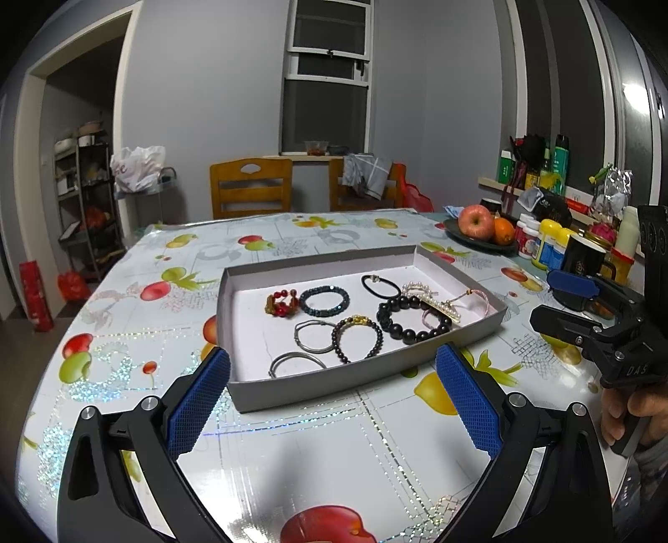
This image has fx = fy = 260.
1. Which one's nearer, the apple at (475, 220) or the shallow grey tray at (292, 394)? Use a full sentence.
In this photo, of the apple at (475, 220) and the shallow grey tray at (292, 394), the one closer to the camera is the shallow grey tray.
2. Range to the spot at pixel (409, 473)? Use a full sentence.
The distance from the camera to the spot at pixel (409, 473) is 129 mm.
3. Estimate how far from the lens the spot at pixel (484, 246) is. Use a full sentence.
In this image, the depth of the spot at pixel (484, 246) is roughly 503 mm.
